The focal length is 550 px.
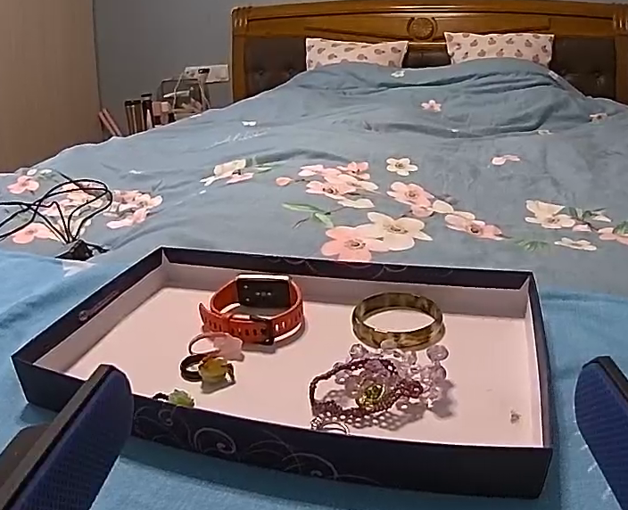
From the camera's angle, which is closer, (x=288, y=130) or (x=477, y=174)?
(x=477, y=174)

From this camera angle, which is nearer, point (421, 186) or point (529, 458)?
point (529, 458)

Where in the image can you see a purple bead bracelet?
(380, 390)

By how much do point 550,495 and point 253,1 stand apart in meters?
2.61

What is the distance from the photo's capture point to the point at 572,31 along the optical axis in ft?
6.32

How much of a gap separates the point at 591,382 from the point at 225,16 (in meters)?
2.74

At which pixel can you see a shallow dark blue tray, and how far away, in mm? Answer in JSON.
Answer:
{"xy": [349, 456], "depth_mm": 235}

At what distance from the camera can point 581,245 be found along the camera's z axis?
2.268 feet

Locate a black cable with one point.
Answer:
[28,216]

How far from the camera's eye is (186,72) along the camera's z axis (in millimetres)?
2660

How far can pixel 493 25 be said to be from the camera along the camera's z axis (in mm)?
2033

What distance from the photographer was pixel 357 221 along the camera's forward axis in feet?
2.31

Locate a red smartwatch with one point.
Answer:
(257, 305)

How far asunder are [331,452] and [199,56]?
2.70m

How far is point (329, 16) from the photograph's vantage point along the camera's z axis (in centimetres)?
226.5

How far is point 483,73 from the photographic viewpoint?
73.92 inches

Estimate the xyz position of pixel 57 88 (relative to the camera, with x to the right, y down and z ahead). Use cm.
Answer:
(-138.5, -86.1, 260.8)

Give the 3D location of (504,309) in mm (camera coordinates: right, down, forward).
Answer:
(135, 40, 373)

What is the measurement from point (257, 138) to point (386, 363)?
0.97 m

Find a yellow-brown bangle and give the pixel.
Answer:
(400, 320)

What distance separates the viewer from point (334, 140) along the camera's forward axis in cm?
115.0

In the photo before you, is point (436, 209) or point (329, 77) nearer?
point (436, 209)
